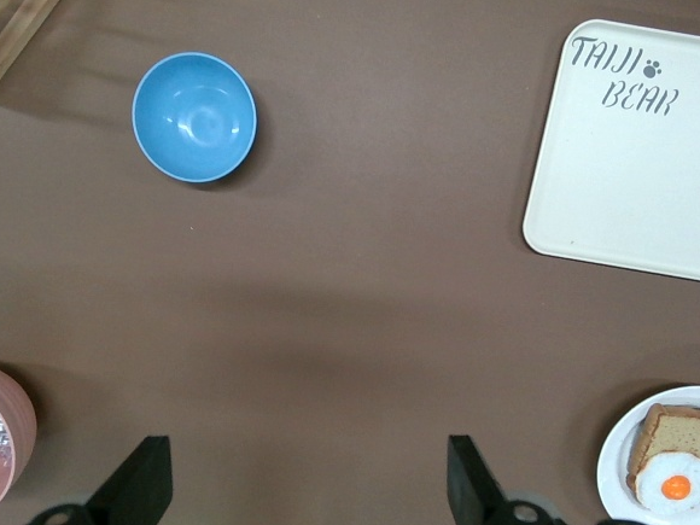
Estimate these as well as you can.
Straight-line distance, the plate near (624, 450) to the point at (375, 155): 483 mm.
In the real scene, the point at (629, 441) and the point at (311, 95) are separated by 576 mm, point to point.
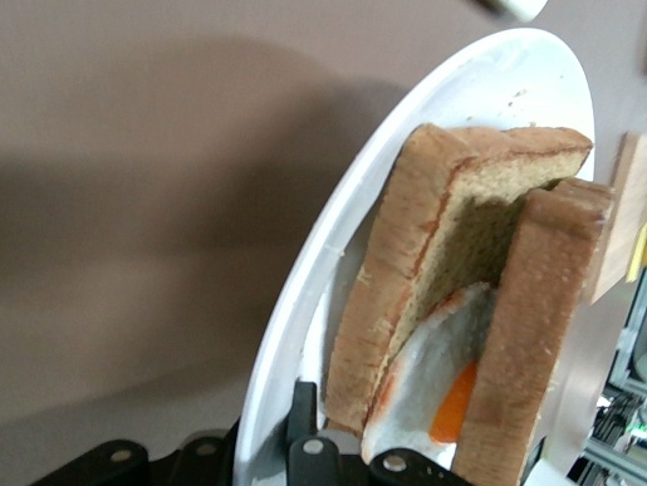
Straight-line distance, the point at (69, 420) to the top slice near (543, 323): 144 mm.
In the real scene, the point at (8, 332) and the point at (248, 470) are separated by 70 mm, point to point.
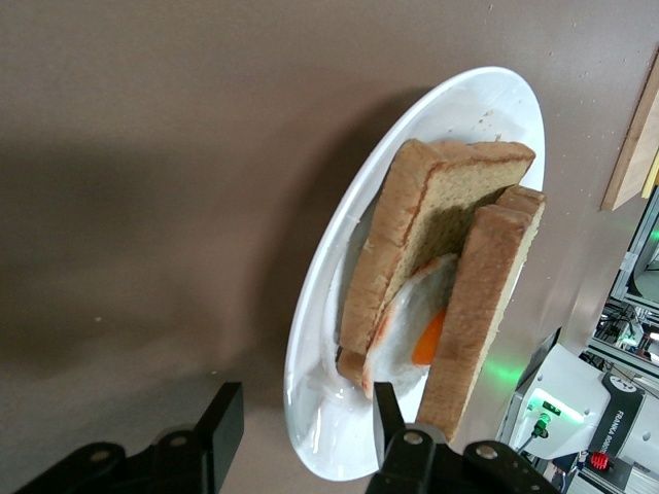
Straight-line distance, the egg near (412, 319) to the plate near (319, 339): 48 mm.
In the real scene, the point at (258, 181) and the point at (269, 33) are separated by 48 mm, point to point.
